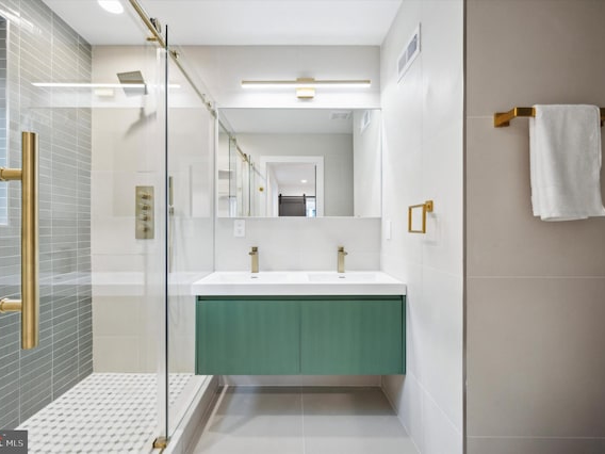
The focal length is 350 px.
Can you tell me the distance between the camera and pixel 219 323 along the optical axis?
203 centimetres

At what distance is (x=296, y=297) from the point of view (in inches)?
80.4

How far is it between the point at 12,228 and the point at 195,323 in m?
1.37

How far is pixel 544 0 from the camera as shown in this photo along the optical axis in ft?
4.34

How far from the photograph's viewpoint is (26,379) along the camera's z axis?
34.7 inches

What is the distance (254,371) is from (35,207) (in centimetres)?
155

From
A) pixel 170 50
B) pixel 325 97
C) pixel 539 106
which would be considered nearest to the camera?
pixel 539 106

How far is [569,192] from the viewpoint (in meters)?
1.22

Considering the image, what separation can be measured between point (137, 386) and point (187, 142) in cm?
124

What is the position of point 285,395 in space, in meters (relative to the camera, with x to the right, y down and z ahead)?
(-0.12, 1.17, 2.41)

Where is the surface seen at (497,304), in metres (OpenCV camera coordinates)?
(0.73, 0.29, 1.33)

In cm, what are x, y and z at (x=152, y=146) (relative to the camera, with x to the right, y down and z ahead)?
(-63, -34, 146)

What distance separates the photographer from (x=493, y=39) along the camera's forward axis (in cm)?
132

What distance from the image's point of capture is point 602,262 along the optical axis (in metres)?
1.33

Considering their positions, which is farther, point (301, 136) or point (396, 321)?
point (301, 136)

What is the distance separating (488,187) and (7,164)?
1.47 metres

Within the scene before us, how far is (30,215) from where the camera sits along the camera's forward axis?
0.78 meters

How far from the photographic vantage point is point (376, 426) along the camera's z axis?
205 centimetres

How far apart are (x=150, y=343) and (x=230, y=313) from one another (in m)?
0.60

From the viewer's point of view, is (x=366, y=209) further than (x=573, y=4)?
Yes

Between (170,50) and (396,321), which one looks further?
(396,321)

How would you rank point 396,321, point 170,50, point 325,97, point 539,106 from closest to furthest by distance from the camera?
point 539,106, point 170,50, point 396,321, point 325,97

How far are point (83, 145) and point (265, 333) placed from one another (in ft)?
4.55
